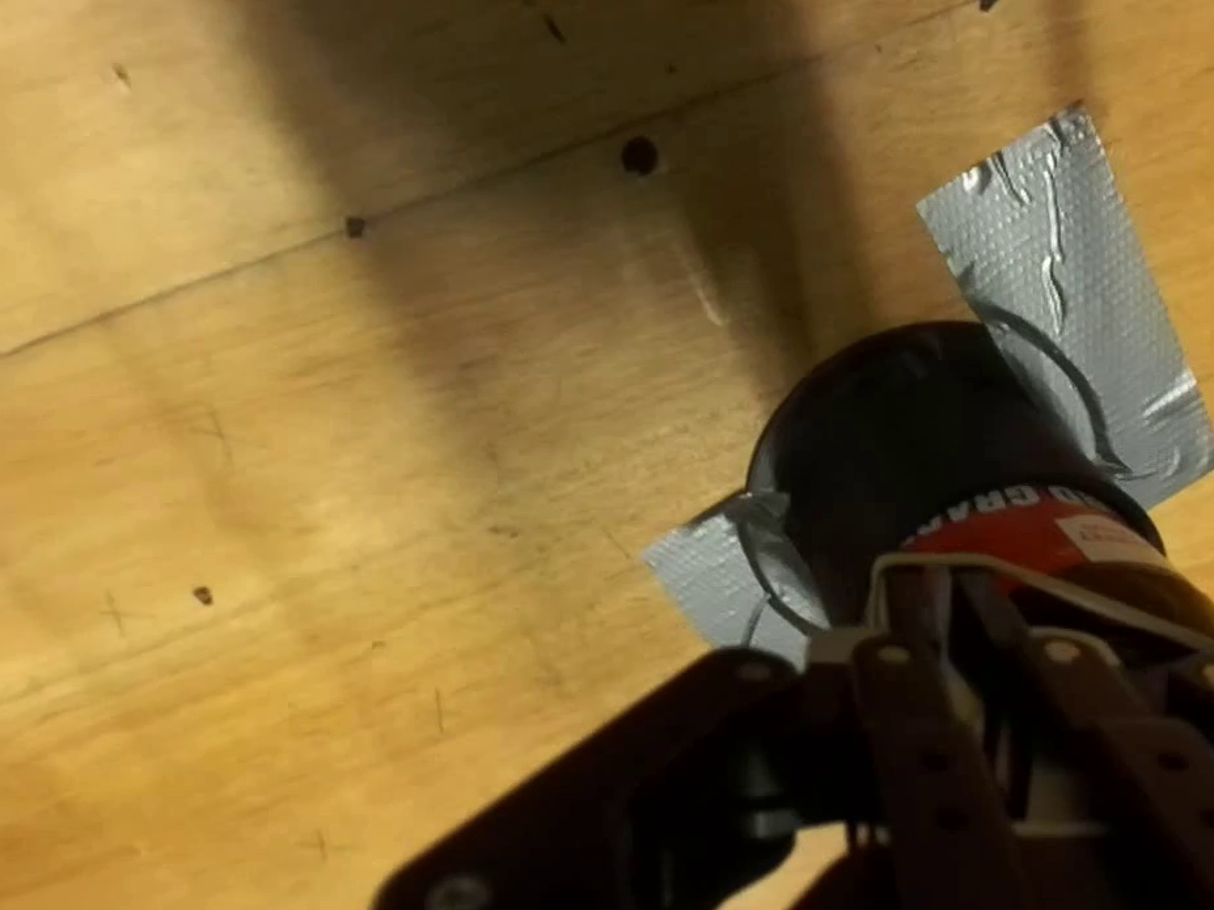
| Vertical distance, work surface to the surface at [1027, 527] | 3.2 inches |
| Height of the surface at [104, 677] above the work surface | 0.0 inches |
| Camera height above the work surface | 9.4 inches |
